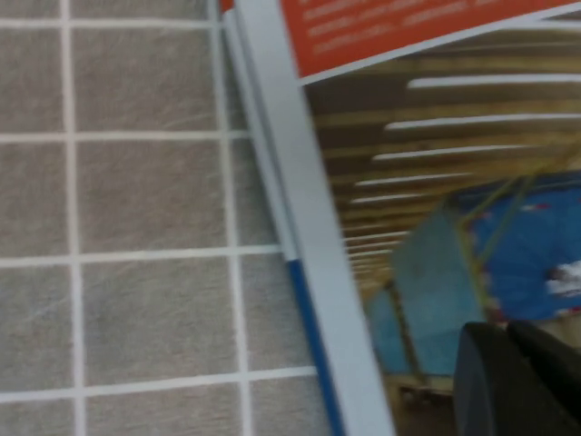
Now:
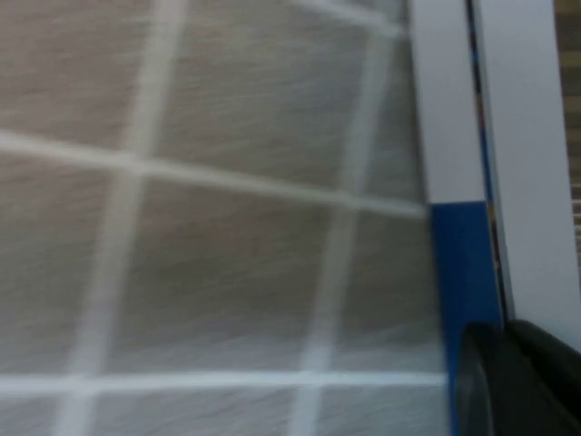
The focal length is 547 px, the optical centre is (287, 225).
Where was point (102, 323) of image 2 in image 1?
[241, 358]
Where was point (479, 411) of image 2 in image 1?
on the gripper
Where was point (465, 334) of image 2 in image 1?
on the gripper
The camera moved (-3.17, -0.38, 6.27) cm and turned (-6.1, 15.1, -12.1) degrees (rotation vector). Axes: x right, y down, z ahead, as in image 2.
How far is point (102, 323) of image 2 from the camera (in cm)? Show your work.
Match in image 1: (241, 358)
Lens distortion: small
Without the rotation = (241, 358) rotated by (6.1, -15.1, 12.1) degrees = (70, 276)
Parallax in y = 276 − 323 = -47 px
Pixels from centre = 276 − 225 = 51 px
Depth = (focal length × move down − pixels from centre × move ahead) / parallax = (547 × (-0.38) − 51 × 6.27) / (-47) = (-207.86 − 319.77) / (-47) = -527.63 / (-47) = 11.2 cm
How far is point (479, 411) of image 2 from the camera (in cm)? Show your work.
Match in image 1: it moves with the camera, so can't triangulate
Depth ≈ 9.8 cm
